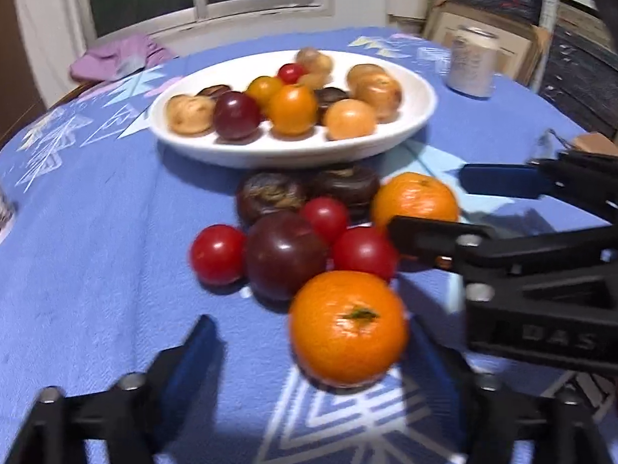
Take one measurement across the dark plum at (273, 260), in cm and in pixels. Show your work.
Real size ≈ 3.7 cm
Endpoints: (249, 283), (312, 226)
Size in the image = sqrt((312 - 249)^2 + (283 - 226)^2) = 85 px
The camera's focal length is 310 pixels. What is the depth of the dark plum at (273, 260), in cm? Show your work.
Distance = focal length * real size / size in the image = 310 * 3.7 / 85 = 13.5 cm
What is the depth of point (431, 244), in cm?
11.2
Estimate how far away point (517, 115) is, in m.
0.294
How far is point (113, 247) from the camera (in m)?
0.171
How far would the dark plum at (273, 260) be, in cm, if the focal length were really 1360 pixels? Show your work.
Distance = focal length * real size / size in the image = 1360 * 3.7 / 85 = 59.2 cm
